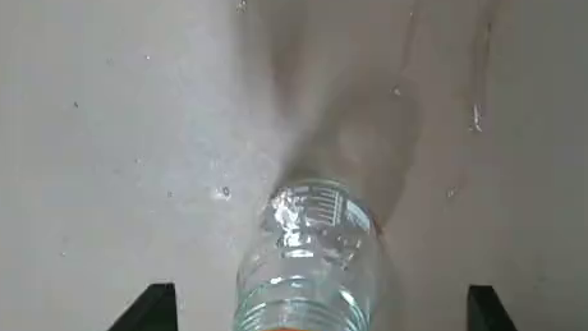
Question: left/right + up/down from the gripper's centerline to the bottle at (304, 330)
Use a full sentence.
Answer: Aiming the tool tip at the bottle at (304, 330) without moving forward requires 0.006 m left and 0.009 m down.

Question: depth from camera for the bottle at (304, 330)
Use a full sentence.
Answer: Looking through the camera, the bottle at (304, 330) is about 0.150 m away.

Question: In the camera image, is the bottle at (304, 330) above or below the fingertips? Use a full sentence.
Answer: The bottle at (304, 330) appears below the fingertips in the camera image.

